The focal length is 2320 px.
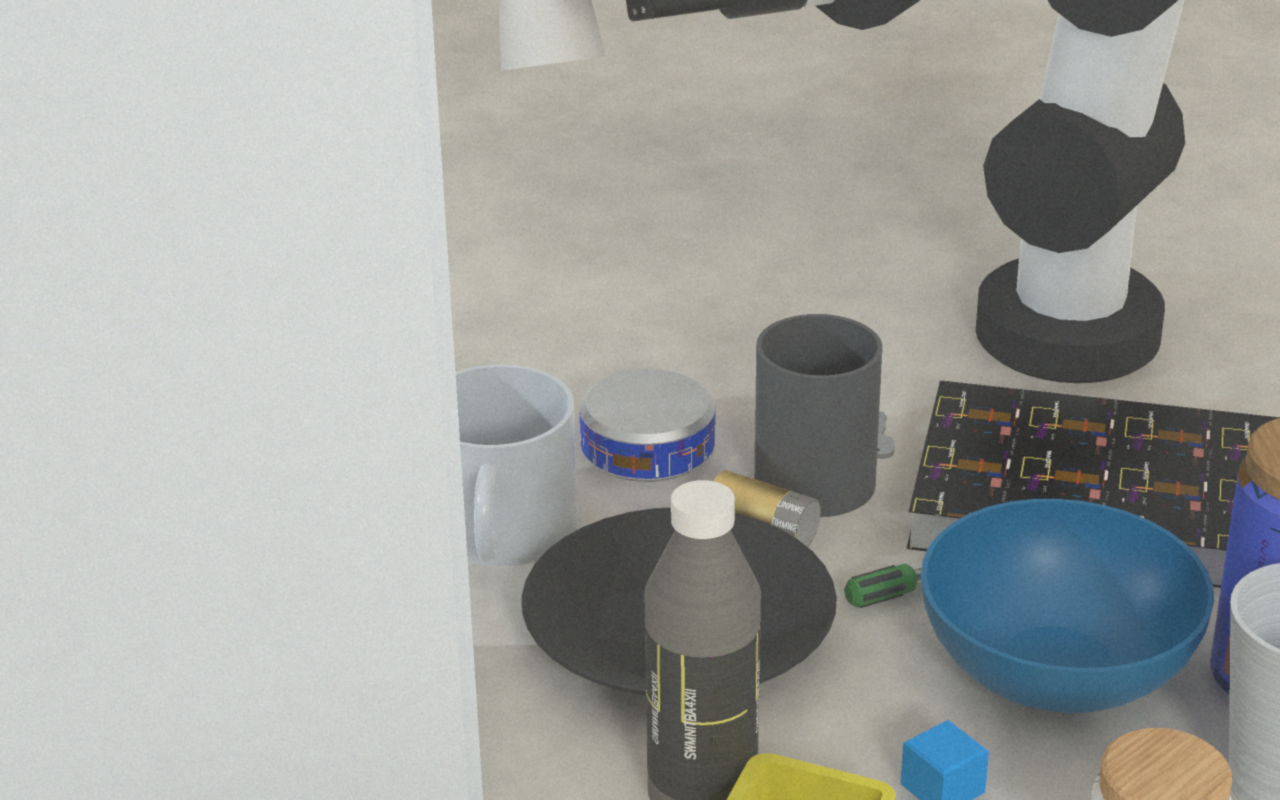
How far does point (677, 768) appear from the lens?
1.156 m

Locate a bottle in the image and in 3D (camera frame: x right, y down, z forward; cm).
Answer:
[701,652], at (2.9, 12.1, 111.3)

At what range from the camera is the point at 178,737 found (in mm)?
1110

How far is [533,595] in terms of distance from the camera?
4.271ft

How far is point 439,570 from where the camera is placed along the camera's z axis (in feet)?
3.527

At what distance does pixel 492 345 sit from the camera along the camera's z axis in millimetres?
1579

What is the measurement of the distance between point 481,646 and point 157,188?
16.68 inches

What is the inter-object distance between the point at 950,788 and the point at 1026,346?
433mm

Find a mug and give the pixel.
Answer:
[817, 412]

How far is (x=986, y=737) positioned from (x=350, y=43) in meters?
0.529

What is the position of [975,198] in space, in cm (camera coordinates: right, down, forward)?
(25.3, -15.2, 175.5)

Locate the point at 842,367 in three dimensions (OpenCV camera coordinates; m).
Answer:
(0.124, -0.020, 1.424)

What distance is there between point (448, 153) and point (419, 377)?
835 millimetres

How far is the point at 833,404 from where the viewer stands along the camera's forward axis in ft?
4.460

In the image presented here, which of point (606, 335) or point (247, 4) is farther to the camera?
point (606, 335)

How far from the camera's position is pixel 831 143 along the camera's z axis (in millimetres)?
1838

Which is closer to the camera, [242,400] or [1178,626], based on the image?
[242,400]

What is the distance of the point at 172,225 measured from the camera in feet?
3.175

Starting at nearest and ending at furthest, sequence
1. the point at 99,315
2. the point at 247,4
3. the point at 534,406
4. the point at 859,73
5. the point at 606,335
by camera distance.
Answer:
1. the point at 247,4
2. the point at 99,315
3. the point at 534,406
4. the point at 606,335
5. the point at 859,73
